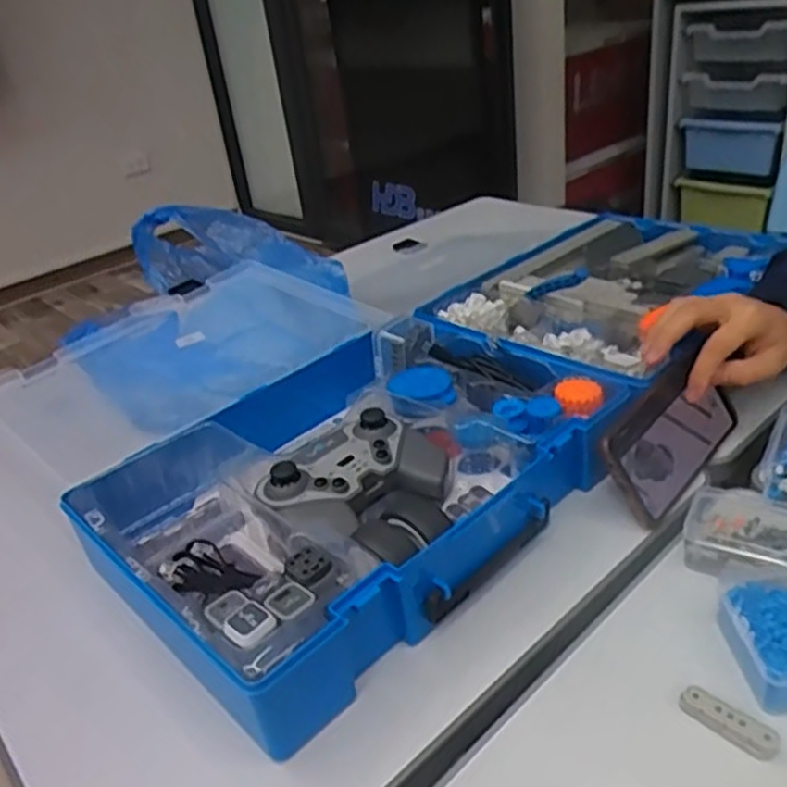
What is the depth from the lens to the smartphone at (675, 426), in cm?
56.1
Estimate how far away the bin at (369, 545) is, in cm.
56.7
